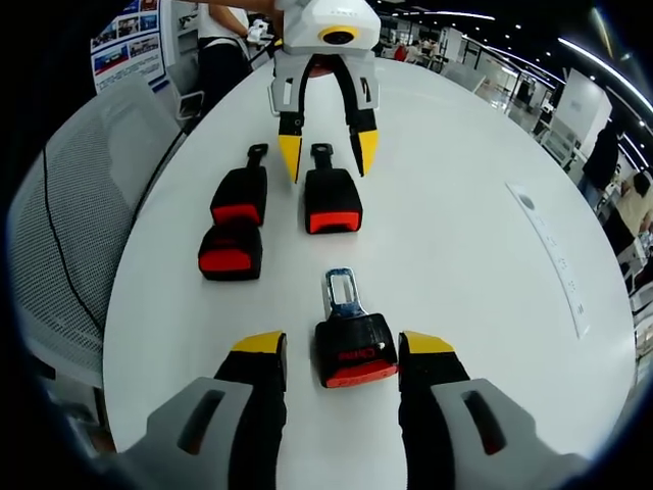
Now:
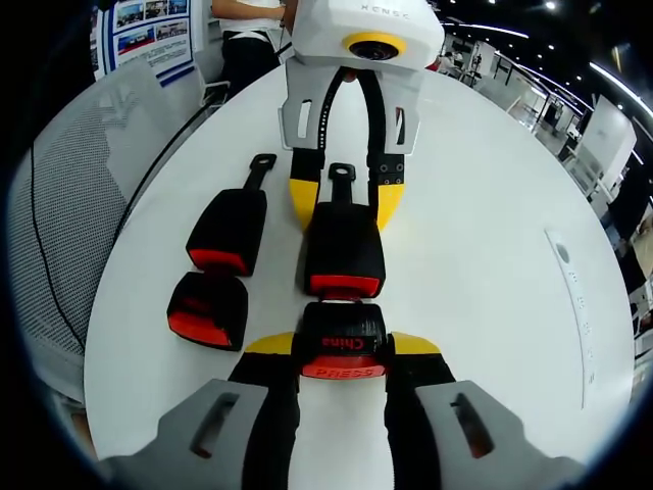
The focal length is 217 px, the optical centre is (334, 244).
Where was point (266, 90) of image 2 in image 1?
[247, 93]
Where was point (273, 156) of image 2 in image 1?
[265, 145]
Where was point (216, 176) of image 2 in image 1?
[219, 164]
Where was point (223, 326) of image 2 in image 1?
[247, 252]
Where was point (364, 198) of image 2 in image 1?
[342, 163]
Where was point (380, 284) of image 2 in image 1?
[359, 217]
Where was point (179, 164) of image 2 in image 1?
[182, 161]
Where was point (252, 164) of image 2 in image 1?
[249, 153]
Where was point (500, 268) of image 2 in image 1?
[463, 212]
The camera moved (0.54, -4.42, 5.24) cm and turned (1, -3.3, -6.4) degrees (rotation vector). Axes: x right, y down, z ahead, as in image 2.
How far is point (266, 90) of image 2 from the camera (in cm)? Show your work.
Match in image 1: (247, 93)
Lens distortion: too large to triangulate
Depth ≈ 42.8 cm
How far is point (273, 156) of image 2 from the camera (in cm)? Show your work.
Match in image 1: (265, 145)
Lens distortion: too large to triangulate
Depth ≈ 23.4 cm
